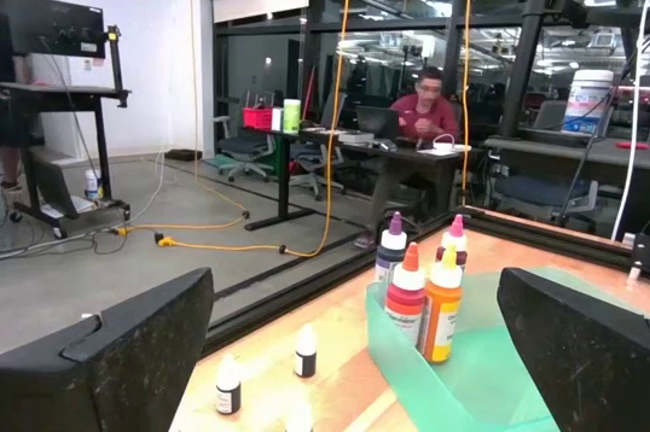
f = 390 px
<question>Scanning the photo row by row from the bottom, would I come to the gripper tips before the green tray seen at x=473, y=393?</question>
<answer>no</answer>
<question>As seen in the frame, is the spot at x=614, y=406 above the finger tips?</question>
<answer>no</answer>
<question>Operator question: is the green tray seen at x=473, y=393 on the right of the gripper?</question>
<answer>yes</answer>
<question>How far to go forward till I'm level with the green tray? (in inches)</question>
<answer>6.6 inches</answer>
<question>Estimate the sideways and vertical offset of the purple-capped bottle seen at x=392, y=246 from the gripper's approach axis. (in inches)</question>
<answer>right: 2.6 inches, down: 5.0 inches</answer>
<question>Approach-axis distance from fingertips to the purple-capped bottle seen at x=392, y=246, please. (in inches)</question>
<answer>12.2 inches</answer>
